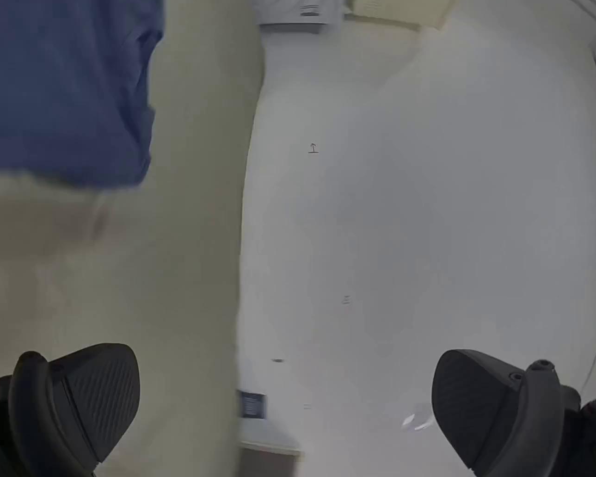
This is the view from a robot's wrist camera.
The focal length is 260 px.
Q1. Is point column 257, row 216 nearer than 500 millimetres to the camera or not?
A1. nope

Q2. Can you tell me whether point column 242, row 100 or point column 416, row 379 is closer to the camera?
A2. point column 242, row 100

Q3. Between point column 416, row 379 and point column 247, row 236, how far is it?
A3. about 1083 millimetres

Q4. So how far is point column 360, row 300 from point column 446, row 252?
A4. about 442 millimetres

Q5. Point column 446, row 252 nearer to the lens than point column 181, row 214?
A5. nope

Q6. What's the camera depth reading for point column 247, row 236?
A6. about 1136 millimetres

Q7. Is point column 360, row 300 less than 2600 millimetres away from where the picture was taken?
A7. yep

